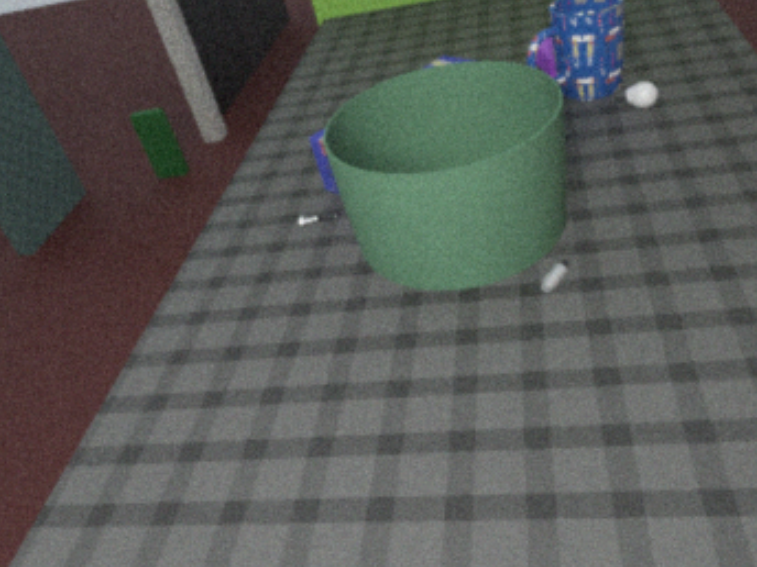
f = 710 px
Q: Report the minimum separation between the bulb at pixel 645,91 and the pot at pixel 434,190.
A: 0.148 meters
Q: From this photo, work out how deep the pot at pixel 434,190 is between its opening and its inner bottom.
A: 0.113 meters
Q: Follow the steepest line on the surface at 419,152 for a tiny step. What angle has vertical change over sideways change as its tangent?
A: 86°
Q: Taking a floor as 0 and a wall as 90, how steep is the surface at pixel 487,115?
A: 88°
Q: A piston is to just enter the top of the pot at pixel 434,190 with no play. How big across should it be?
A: 0.199 meters
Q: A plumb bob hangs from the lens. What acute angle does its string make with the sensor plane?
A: 37°
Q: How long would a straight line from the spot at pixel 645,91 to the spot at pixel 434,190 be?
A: 0.345 meters
